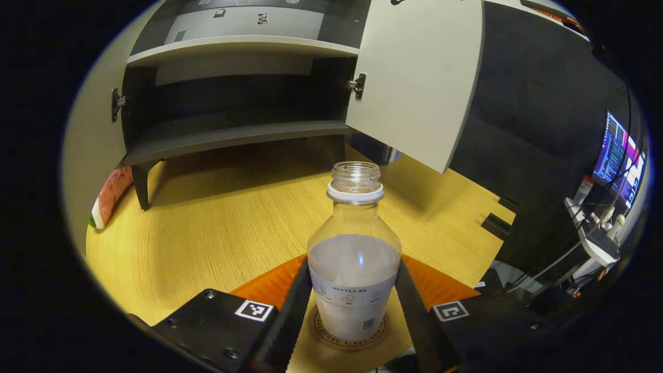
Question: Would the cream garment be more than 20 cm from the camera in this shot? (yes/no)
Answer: I don't see the cream garment anywhere in the frame.

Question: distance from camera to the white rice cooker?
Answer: I can't answer that: there isn't a white rice cooker in the photo.

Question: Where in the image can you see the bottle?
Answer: (354, 272)

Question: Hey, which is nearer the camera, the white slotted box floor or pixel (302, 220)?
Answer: There isn't a white slotted box floor in this view.

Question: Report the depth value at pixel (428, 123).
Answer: I'd say 22.4 cm.

